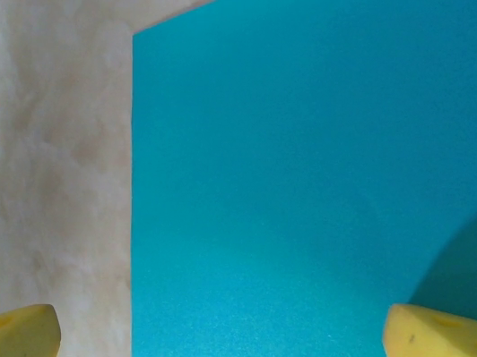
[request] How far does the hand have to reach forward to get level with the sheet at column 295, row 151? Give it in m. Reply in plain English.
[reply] 0.038 metres.
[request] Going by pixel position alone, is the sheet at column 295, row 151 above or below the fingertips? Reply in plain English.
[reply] The sheet at column 295, row 151 appears above the fingertips in the picture.
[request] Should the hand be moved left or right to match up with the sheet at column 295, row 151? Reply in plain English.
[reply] My answer: right.
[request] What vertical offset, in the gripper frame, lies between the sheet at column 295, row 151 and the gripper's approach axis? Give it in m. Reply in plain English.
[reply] The sheet at column 295, row 151 is 0.034 metres up.
